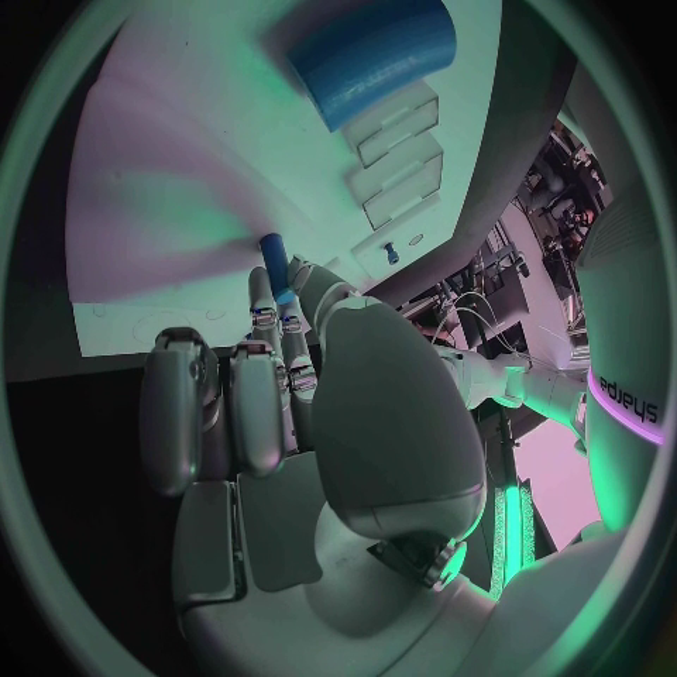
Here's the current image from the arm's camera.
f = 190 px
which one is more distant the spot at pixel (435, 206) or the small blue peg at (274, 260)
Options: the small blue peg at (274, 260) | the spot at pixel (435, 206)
the spot at pixel (435, 206)
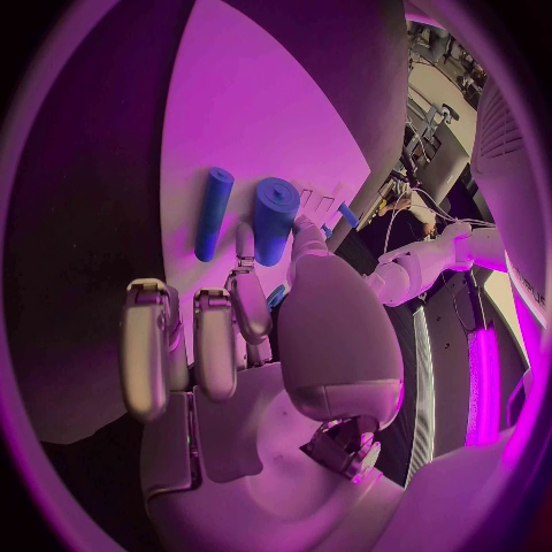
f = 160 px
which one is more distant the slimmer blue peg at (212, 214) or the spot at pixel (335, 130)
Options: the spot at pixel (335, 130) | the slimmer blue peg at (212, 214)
the spot at pixel (335, 130)
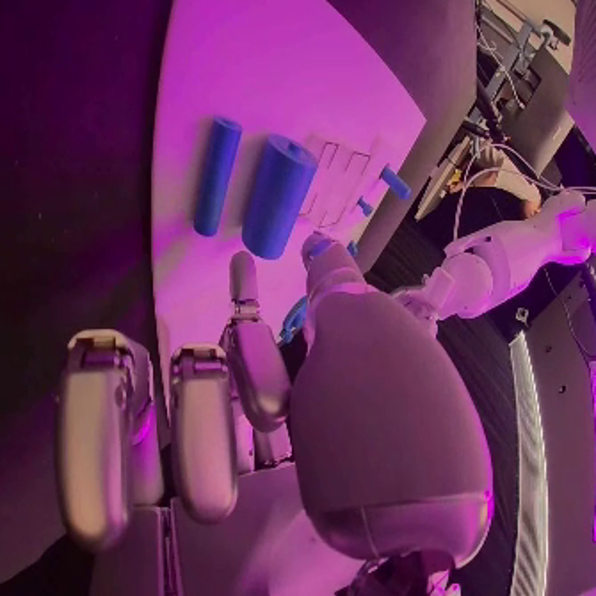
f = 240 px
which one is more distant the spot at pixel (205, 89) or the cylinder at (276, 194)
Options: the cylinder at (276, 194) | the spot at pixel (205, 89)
the cylinder at (276, 194)
